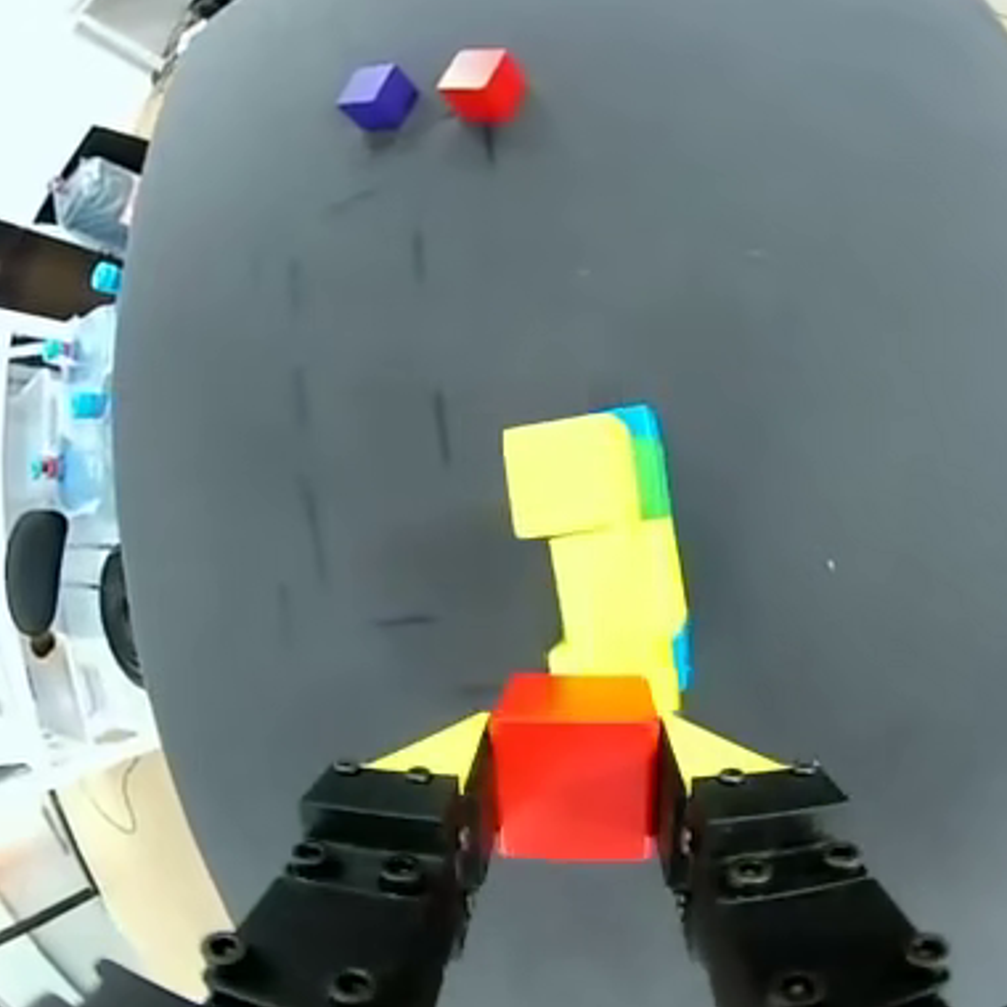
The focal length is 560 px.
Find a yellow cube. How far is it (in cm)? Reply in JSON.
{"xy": [573, 483], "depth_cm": 14.5}
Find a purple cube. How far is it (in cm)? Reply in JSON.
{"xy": [377, 99], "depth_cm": 23.3}
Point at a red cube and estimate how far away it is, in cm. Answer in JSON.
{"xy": [483, 75], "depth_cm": 21.3}
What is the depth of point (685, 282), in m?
0.224
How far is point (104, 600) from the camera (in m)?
0.873
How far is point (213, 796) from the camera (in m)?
0.303
